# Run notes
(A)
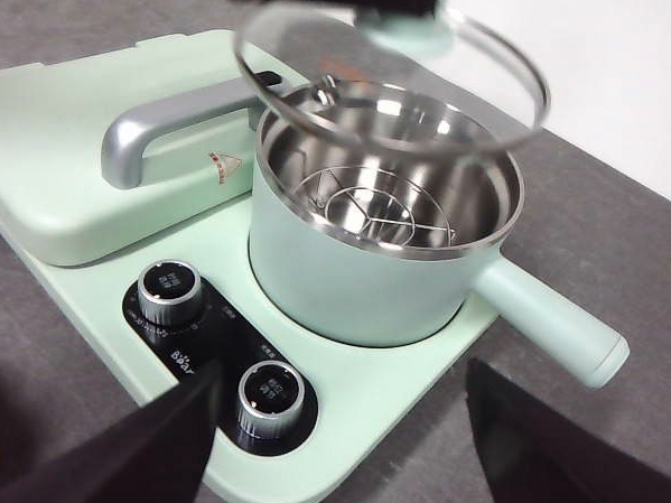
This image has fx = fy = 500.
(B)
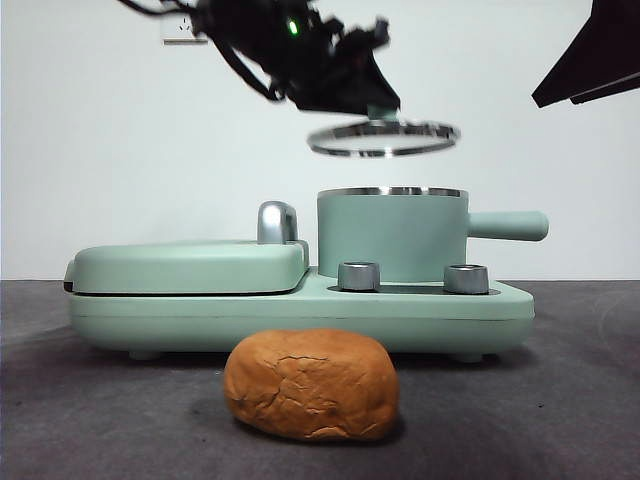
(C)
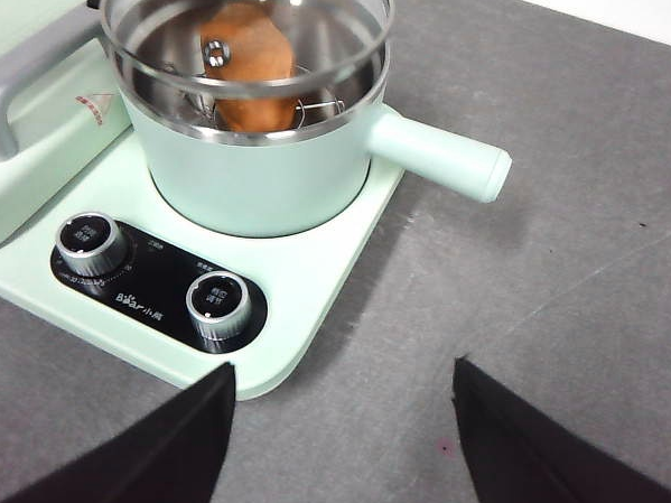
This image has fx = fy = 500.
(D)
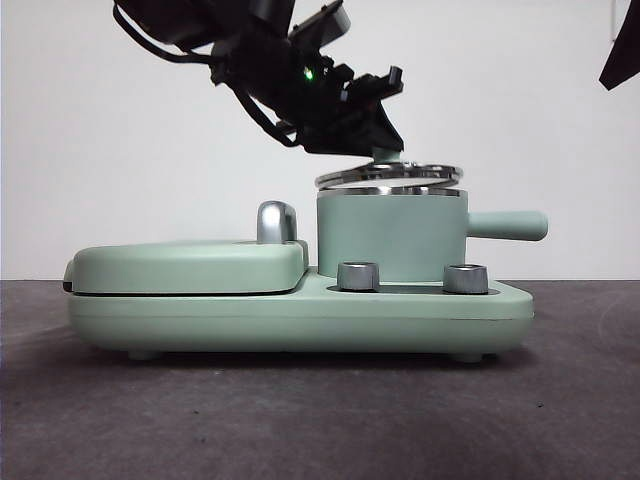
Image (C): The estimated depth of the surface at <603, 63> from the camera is 553 millimetres.
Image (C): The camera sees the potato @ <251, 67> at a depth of 275 millimetres.
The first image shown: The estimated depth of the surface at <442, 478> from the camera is 313 millimetres.
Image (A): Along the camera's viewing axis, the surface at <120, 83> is 379 millimetres out.
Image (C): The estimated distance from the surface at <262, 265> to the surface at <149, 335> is 75 millimetres.
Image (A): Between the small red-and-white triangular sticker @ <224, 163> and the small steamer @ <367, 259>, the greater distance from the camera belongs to the small red-and-white triangular sticker.
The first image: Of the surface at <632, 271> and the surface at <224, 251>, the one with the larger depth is the surface at <632, 271>.
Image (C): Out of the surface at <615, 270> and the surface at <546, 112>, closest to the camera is the surface at <615, 270>.
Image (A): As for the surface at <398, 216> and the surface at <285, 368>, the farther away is the surface at <398, 216>.
